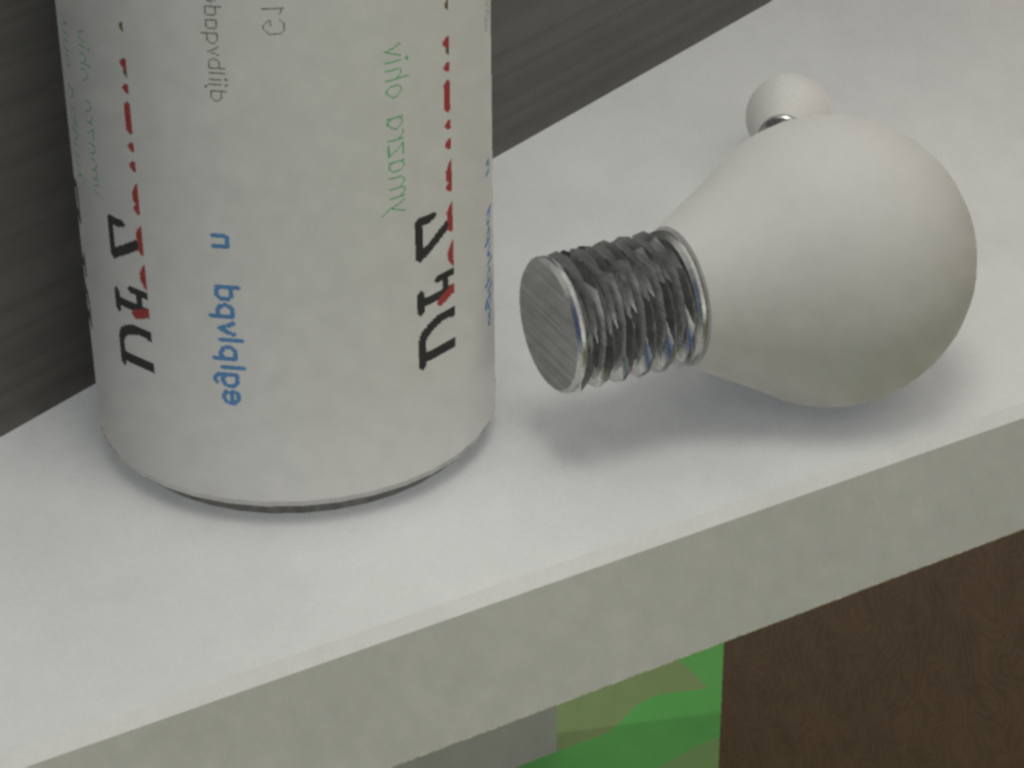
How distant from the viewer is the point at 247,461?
1.358 ft

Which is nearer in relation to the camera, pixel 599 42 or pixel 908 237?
pixel 908 237

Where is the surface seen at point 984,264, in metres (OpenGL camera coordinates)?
(0.100, 0.025, -0.507)

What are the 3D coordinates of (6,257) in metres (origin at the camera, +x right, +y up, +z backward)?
(-0.092, 0.023, -0.435)

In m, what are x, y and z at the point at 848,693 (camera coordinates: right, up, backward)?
(0.186, -0.171, -1.323)

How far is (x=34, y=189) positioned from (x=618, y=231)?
0.459 feet

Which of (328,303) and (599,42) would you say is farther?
(599,42)

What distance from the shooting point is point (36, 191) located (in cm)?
43.7

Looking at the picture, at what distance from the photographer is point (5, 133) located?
42.6cm

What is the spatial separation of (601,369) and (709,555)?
3.8 centimetres

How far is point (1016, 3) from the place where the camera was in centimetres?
64.3

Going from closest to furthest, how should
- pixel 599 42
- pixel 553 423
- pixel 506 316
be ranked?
1. pixel 553 423
2. pixel 506 316
3. pixel 599 42

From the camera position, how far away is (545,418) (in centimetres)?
45.2

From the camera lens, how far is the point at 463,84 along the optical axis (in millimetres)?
400

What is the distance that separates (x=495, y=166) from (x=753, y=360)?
0.14 m

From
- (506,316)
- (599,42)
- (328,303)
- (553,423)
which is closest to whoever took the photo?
(328,303)

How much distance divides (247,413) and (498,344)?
3.22 inches

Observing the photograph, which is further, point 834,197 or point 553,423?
point 553,423

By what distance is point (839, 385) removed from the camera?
433mm

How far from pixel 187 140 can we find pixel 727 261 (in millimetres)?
99

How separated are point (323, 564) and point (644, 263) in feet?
0.26

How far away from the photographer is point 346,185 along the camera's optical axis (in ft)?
1.28

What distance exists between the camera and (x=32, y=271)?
0.44 meters
